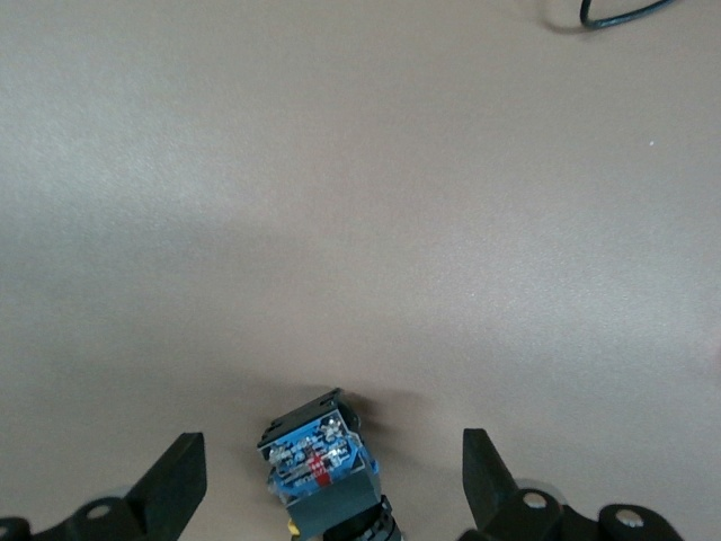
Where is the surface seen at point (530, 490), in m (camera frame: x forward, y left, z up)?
(0.110, -0.042, -0.055)

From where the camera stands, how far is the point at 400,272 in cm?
18.1

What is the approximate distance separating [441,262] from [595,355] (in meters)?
0.079

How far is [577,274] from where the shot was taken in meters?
0.185

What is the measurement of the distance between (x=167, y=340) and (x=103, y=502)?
0.079 m

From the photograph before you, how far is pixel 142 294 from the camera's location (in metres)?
0.175

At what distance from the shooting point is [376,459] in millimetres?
183

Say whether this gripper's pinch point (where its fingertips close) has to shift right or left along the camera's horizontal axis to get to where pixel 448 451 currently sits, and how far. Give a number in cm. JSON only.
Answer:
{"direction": "right", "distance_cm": 4.6}

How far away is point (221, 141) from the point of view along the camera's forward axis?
0.175 meters

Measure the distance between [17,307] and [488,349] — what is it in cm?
19.2

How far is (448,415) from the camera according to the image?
0.184 m

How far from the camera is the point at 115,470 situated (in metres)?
0.176

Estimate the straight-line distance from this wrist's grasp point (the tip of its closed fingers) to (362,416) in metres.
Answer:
0.021

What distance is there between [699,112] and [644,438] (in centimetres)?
14.3

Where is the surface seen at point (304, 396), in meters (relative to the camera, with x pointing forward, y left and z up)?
(0.180, 0.024, -0.050)

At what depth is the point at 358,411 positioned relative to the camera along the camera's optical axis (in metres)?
0.182

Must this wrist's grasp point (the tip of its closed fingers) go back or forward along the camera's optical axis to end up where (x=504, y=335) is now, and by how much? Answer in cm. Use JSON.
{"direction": "forward", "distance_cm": 2.0}

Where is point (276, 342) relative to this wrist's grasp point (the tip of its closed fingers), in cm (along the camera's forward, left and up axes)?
(1.5, 2.5, 3.5)

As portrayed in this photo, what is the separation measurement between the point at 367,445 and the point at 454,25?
0.585 ft

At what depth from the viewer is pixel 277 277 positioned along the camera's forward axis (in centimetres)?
17.8

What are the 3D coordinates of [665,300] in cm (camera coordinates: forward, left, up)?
(18.8, -13.1, -1.1)

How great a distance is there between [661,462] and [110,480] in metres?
0.235
